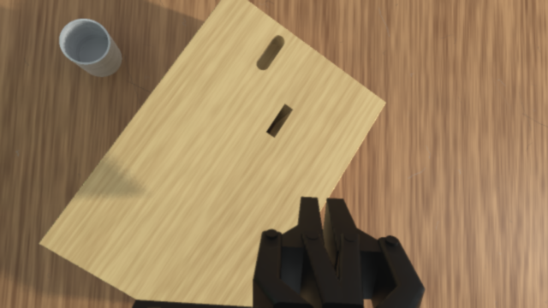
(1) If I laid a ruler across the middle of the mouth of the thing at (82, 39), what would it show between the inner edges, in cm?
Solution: 2.8
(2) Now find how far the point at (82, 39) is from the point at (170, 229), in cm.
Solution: 15.4
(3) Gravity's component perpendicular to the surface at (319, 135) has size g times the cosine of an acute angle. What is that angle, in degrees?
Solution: 0
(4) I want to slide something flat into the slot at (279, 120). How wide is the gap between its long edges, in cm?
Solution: 0.7
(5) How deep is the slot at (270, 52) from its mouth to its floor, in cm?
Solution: 1.4
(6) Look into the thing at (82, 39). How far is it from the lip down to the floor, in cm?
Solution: 2.6
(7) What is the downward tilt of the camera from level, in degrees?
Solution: 79
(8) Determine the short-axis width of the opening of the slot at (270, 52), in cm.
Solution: 0.8
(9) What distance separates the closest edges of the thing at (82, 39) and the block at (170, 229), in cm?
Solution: 4.6
